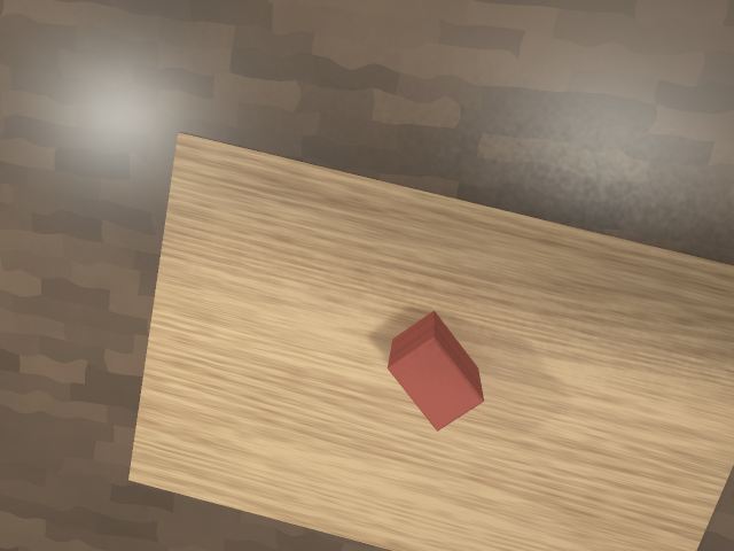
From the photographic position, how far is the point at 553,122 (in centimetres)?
38.5

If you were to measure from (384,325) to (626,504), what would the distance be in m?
0.211

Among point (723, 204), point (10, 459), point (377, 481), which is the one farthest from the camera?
point (10, 459)

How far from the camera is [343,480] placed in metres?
0.457

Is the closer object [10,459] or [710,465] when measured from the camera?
[710,465]

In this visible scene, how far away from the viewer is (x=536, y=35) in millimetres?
374

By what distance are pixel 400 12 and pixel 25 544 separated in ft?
1.612

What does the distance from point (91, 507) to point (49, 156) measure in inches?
10.56

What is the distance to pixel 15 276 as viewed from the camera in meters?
0.447

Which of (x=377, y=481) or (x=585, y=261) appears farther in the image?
(x=377, y=481)

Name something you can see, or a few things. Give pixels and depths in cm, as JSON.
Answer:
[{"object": "block", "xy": [435, 371], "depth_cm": 37.1}]

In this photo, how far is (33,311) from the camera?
17.82 inches

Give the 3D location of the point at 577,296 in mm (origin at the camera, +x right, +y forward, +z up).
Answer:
(136, 407, -14)

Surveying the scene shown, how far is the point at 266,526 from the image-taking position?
0.477 metres

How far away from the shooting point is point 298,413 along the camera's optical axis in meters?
0.448

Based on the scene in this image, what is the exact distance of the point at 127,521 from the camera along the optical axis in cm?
48.8

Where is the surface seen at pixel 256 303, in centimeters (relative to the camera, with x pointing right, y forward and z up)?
(-7.6, 43.1, -1.9)

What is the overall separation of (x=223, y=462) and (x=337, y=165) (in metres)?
0.233
